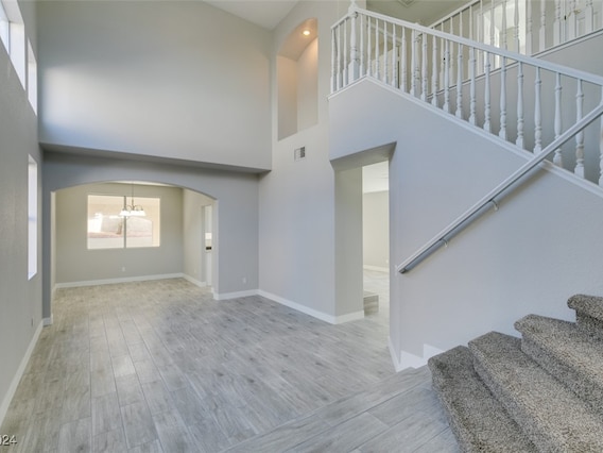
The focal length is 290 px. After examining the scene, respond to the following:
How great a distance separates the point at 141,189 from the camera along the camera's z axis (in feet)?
26.9

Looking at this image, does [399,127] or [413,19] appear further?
[413,19]

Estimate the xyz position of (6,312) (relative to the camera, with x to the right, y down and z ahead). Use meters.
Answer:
(-2.50, 0.72, 2.38)

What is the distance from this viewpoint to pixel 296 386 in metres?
2.77

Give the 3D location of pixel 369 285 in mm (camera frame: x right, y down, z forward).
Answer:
(1809, 1566, 7655)

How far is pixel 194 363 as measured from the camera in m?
3.25

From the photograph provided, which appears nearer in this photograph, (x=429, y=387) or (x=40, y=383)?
(x=429, y=387)

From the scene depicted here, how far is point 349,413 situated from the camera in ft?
5.78

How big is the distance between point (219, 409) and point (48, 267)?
13.2ft

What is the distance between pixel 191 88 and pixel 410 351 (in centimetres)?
540

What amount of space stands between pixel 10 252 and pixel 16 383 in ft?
4.18

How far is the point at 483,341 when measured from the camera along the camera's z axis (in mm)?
2022

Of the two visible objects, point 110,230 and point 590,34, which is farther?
point 110,230

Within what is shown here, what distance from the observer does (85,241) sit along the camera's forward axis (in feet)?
24.6

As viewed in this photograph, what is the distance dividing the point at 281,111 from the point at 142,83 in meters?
2.62

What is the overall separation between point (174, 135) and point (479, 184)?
4.71 meters

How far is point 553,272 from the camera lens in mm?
1964

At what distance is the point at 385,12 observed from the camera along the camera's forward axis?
5454mm

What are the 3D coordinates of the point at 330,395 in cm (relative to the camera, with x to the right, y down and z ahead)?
(26, 154, 263)

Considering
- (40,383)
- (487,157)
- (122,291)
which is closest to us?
(487,157)

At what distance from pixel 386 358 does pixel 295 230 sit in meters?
2.76

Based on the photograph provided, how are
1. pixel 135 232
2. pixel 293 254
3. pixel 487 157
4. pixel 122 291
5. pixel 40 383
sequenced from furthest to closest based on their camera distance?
pixel 135 232 > pixel 122 291 > pixel 293 254 > pixel 40 383 > pixel 487 157

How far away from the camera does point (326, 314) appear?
15.5ft
